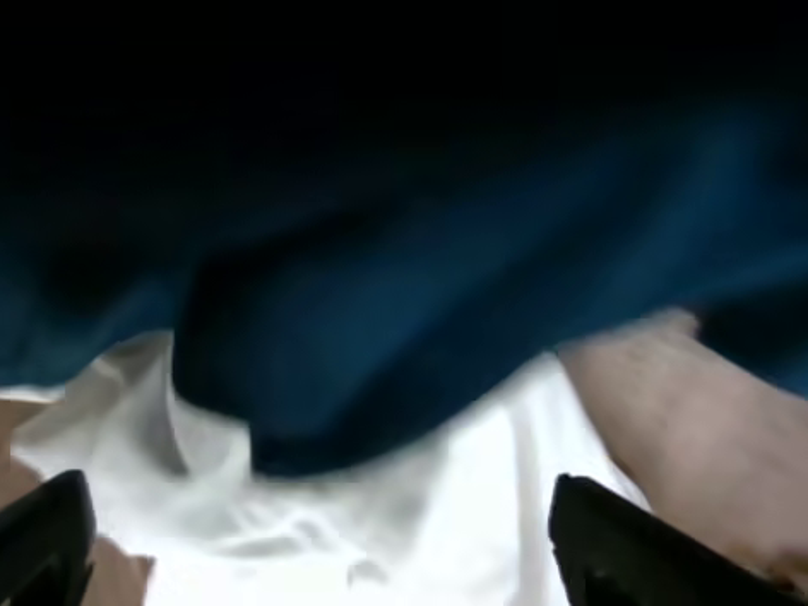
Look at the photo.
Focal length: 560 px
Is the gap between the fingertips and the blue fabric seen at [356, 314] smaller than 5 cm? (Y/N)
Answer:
Y
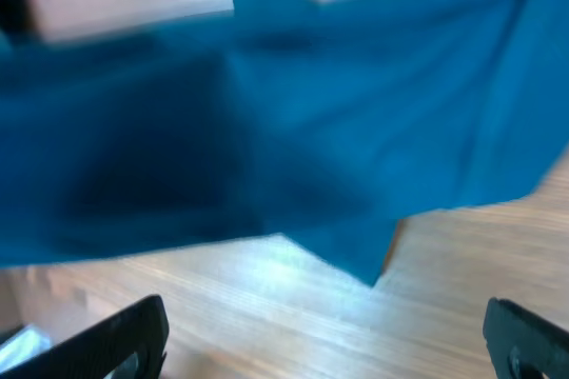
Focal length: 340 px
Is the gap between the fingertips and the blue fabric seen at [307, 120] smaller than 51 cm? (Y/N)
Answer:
Y
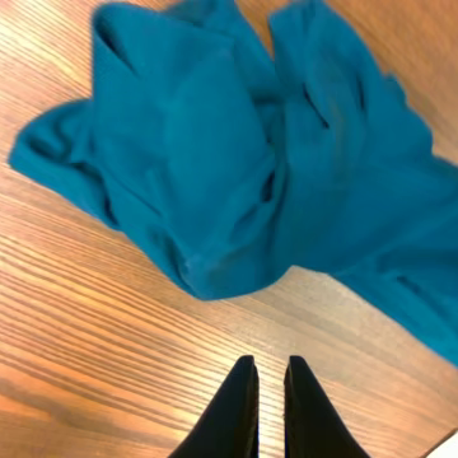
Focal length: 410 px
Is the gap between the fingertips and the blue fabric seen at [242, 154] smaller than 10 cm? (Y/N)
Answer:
N
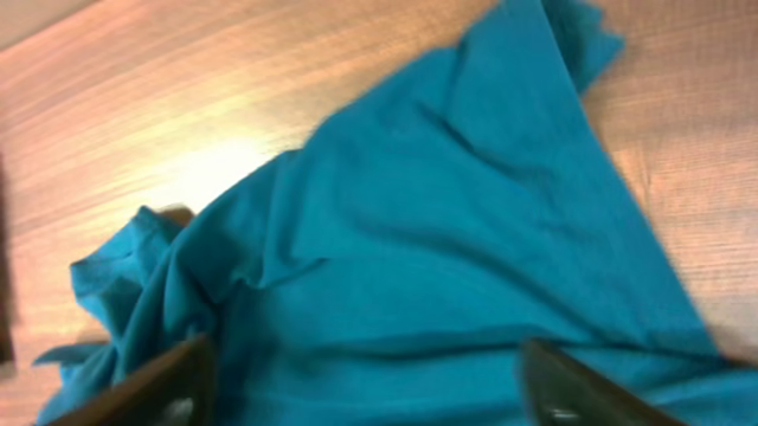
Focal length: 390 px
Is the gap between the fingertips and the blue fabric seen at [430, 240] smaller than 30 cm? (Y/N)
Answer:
Y
